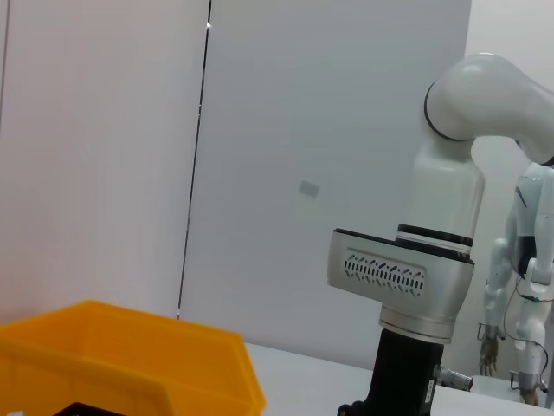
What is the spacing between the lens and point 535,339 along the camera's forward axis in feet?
5.47

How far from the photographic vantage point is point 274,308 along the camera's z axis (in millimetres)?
846

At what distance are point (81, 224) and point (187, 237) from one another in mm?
273

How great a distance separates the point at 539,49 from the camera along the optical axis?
237.7 centimetres

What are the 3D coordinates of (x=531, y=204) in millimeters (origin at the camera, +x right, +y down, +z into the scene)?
(944, -23, 1933)

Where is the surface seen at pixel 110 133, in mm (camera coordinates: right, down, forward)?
(-197, -94, 649)

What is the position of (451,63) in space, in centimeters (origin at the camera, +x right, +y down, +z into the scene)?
(26.2, -21.3, 77.2)

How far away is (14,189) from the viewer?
518mm

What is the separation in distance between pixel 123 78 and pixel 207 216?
0.28 meters

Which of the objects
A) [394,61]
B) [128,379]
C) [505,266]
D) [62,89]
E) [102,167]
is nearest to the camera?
[128,379]

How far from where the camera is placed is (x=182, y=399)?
52.7 centimetres

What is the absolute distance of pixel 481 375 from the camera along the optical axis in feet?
7.32

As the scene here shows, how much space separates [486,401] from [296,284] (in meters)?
0.31

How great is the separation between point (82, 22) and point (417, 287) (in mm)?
446

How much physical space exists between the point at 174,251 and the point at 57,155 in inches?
12.45

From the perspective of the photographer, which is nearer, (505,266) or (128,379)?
(128,379)

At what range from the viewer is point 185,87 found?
2.666 feet

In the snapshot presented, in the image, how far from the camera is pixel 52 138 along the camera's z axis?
557mm

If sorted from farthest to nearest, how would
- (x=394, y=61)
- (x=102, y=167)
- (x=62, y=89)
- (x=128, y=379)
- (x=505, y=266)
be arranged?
(x=505, y=266)
(x=394, y=61)
(x=102, y=167)
(x=62, y=89)
(x=128, y=379)

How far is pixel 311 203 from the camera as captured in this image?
0.83 m

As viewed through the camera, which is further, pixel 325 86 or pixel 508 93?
pixel 325 86

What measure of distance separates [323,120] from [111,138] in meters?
0.33

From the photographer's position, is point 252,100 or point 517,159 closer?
point 252,100
